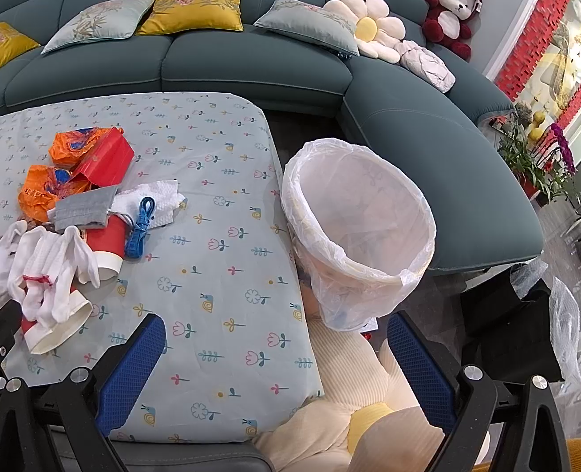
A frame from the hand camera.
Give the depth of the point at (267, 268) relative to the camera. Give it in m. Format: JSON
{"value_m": 0.317}

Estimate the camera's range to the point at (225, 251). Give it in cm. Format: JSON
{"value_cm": 31.5}

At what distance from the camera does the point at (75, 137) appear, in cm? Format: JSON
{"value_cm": 33.9}

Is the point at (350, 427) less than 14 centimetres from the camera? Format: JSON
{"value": false}

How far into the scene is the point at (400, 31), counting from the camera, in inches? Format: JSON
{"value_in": 45.8}

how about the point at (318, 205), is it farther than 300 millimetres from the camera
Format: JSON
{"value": true}

